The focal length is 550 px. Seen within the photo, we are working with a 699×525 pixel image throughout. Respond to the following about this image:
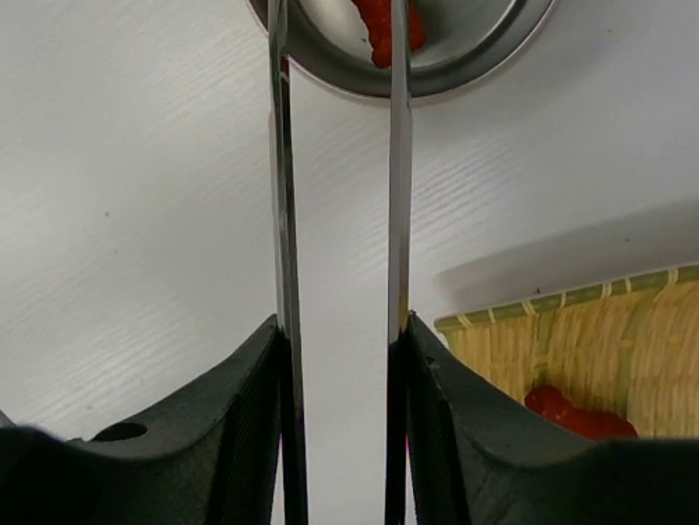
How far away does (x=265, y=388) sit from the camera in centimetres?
10.2

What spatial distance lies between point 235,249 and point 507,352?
143 millimetres

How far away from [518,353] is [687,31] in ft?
0.501

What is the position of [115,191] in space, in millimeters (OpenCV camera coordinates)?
(-117, -35, 273)

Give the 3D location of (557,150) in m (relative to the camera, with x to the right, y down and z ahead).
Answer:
(0.091, -0.049, 0.237)

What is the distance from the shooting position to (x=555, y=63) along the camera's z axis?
0.728ft

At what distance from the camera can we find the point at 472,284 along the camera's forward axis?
0.270 metres

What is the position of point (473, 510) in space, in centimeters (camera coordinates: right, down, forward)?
(1.4, 2.8, 6.2)

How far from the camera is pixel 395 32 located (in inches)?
7.79

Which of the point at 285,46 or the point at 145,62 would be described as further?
the point at 145,62

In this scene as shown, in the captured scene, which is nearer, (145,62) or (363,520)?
(145,62)

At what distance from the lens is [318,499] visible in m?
0.350

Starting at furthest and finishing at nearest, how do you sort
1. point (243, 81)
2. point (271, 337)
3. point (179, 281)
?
point (179, 281) > point (243, 81) > point (271, 337)

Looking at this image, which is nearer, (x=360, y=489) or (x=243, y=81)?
(x=243, y=81)

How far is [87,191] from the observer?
0.903 feet

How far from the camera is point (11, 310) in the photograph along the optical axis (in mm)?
315

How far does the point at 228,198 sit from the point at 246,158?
0.077ft

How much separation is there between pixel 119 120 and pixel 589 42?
0.693 ft

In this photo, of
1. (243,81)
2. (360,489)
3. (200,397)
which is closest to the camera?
(200,397)

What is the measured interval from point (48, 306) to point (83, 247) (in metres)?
0.048

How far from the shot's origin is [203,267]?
286 millimetres

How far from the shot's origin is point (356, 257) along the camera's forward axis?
27.2cm

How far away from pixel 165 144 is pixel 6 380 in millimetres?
197
